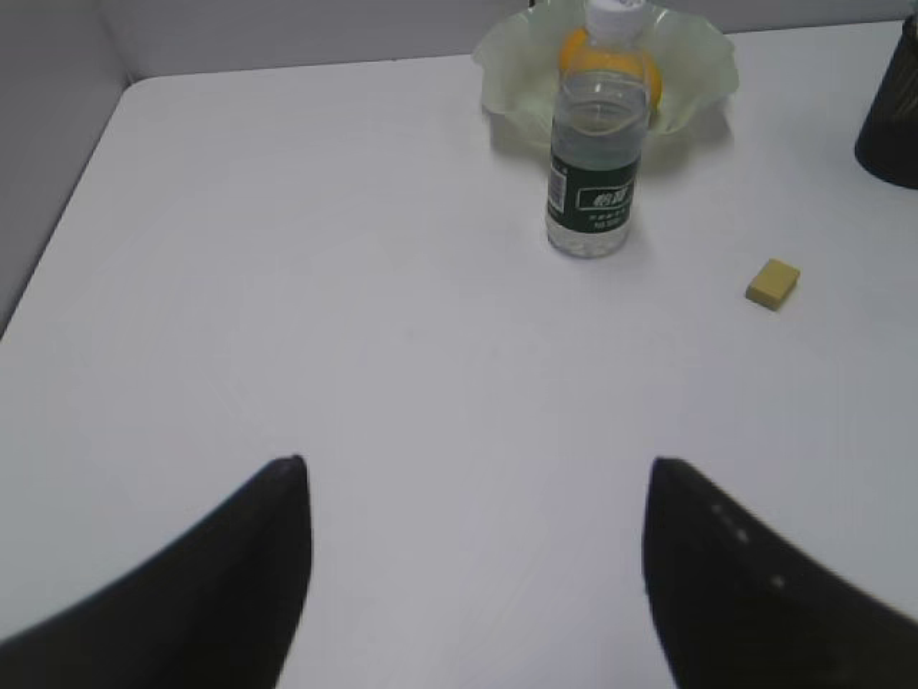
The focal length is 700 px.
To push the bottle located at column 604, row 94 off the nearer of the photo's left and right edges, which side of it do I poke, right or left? left
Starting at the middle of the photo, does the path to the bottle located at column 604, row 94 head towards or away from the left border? away from
